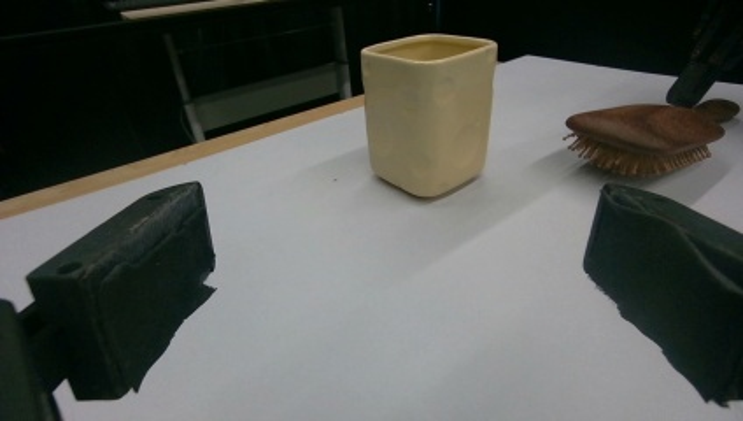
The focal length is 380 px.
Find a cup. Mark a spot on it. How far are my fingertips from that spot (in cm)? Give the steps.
Where the fingertips would meet: pixel (388, 194), depth ≈ 10.8 cm
Cup: pixel (428, 111), depth ≈ 26.3 cm
Forward = object depth − fingertip depth = 26.3 − 10.8 = 15.5 cm
Right of the fingertips ≈ 3.5 cm
Down from the fingertips ≈ -6.4 cm
Distance = √(forward² + right² + down²) = √(15.5² + 3.5² + (-6.4)²) = 17.1 cm
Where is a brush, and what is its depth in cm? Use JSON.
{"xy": [645, 130], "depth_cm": 29.4}
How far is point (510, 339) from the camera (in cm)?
19.8
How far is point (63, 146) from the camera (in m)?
1.459
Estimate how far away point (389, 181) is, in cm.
32.8
